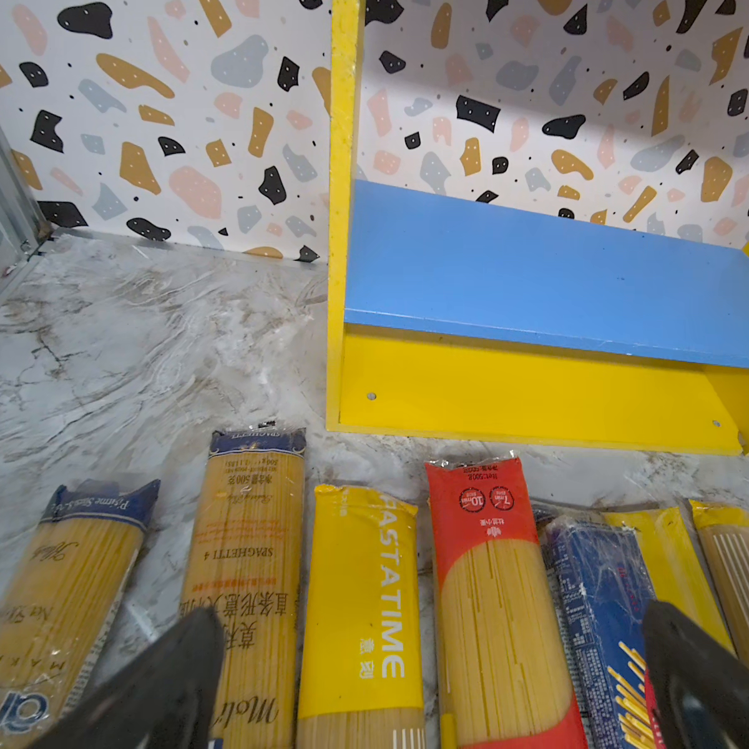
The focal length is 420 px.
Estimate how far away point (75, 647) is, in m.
0.250
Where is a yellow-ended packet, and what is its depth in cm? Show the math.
Position in the image: (362, 648)
Endpoints: (306, 616), (418, 616)
Size in pixels = 418 - 306 = 112 px
Physical size: about 7.8 cm
Depth = focal length * physical size / size in pixels = 420 * 7.8 / 112 = 29.2 cm
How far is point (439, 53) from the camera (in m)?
0.448
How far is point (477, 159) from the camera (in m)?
0.529
